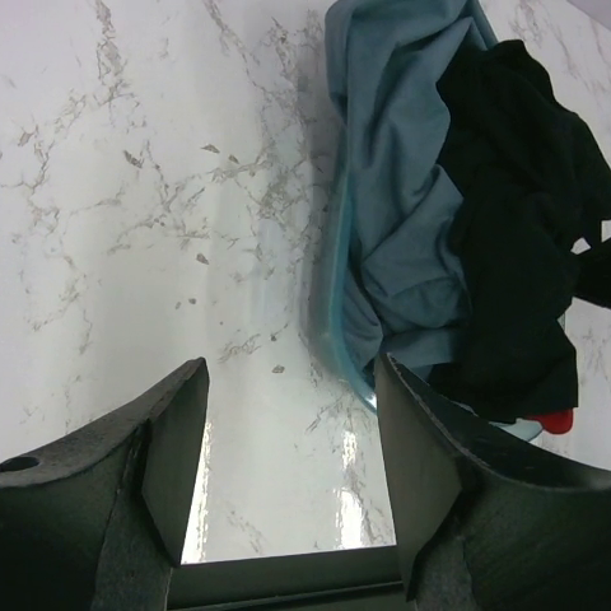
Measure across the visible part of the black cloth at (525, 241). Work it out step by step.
Real size ≈ 28.0 cm
Edge pixels: (521, 416), (530, 57)
Size in the image = √((530 − 521)² + (416 − 57)²) = 359 px
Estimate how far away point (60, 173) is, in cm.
33.9
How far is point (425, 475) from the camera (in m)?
0.092
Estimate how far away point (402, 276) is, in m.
0.371
